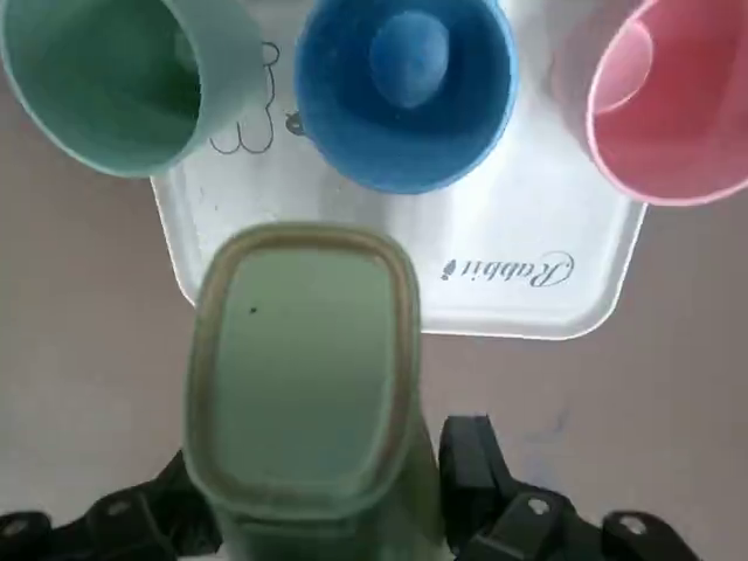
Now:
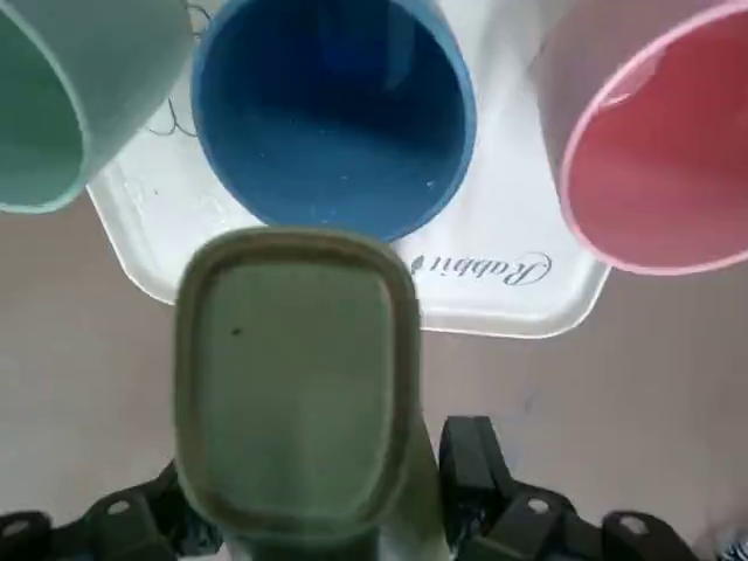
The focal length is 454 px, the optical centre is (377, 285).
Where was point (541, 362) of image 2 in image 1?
[571, 371]
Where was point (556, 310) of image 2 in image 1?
[582, 311]
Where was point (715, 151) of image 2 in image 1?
[709, 120]
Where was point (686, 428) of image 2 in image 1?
[724, 443]
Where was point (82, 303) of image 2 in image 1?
[130, 324]
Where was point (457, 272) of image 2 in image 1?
[486, 276]
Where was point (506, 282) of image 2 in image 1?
[532, 283]
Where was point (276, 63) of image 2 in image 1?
[341, 69]
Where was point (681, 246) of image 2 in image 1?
[692, 185]
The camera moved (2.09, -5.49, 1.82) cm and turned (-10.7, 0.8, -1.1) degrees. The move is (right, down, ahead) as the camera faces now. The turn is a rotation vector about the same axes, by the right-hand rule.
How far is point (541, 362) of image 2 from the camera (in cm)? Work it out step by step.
In image 1: (571, 371)
Lens distortion: small
Corrected for the turn = (571, 371) rotated by (10.7, -0.8, 1.1) degrees = (559, 289)
Disparity in y = 289 − 362 = -73 px
Pixels from centre = 289 − 285 = 4 px
Depth = (focal length × move down − pixels from centre × move ahead) ÷ disparity = (454 × (-5.49) − 4 × 1.82) ÷ (-73) = (-2492.46 − 7.28) ÷ (-73) = -2499.74 ÷ (-73) = 34.2 cm
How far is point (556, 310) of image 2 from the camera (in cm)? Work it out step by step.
In image 1: (582, 311)
Lens distortion: small
Corrected for the turn = (582, 311) rotated by (10.7, -0.8, 1.1) degrees = (576, 230)
Disparity in y = 230 − 310 = -80 px
Pixels from centre = 230 − 285 = -55 px
Depth = (focal length × move down − pixels from centre × move ahead) ÷ disparity = (454 × (-5.49) − (-55) × 1.82) ÷ (-80) = (-2492.46 − (-100.1)) ÷ (-80) = -2392.36 ÷ (-80) = 29.9 cm
